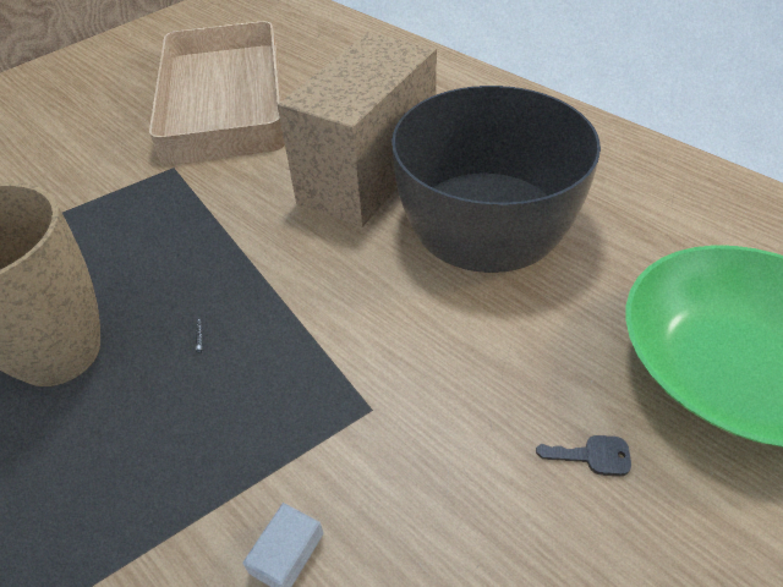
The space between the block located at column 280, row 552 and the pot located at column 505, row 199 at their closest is 189 millimeters.
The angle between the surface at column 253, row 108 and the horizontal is 0°.
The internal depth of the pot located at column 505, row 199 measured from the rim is 67 millimeters.
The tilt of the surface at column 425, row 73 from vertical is 0°.
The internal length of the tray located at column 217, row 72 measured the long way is 187 millimeters.
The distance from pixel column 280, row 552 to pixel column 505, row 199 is 298 millimeters.
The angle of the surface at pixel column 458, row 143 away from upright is 13°.
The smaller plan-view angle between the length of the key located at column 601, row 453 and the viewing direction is 82°.
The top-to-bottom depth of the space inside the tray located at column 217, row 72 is 25 millimeters.
